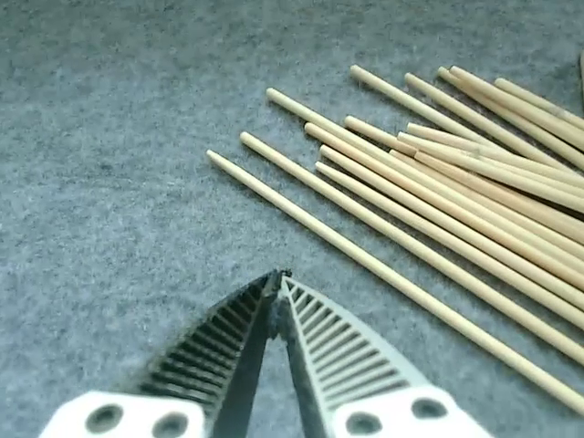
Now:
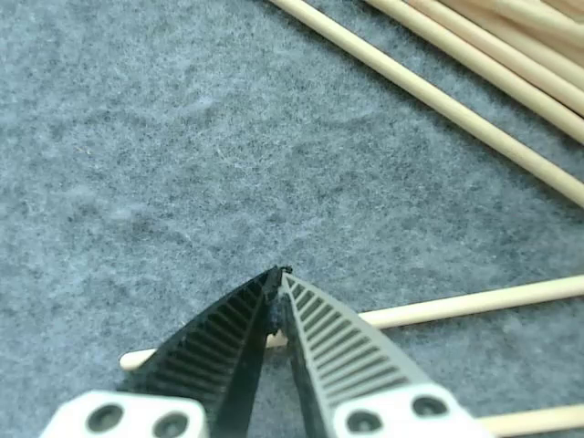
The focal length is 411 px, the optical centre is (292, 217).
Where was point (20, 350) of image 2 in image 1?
out of view
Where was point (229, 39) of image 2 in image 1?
[265, 249]
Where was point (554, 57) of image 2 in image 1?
[517, 277]
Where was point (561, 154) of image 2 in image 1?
[535, 356]
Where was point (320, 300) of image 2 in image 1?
on the gripper
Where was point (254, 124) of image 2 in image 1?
hidden
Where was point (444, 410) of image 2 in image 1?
on the gripper
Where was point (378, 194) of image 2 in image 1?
hidden
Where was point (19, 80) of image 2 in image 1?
[97, 271]
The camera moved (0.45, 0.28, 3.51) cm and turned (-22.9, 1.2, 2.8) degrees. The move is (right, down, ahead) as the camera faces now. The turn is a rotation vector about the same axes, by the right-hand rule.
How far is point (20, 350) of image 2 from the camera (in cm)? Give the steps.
In image 1: out of view, so can't triangulate
Depth ≈ 14.0 cm
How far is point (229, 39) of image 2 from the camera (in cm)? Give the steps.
In image 1: (265, 249)
Lens distortion: small
Corrected for the turn = (265, 249) rotated by (22.9, -1.2, -2.8) degrees = (252, 81)
Shift in y = 81 − 39 = 42 px
Pixels from centre = 81 − 217 = -136 px
Depth = (focal length × move down − pixels from centre × move ahead) ÷ shift = (411 × 0.28 − (-136) × 3.51) ÷ 42 = (115.08 − (-477.36)) ÷ 42 = 592.44 ÷ 42 = 14.1 cm
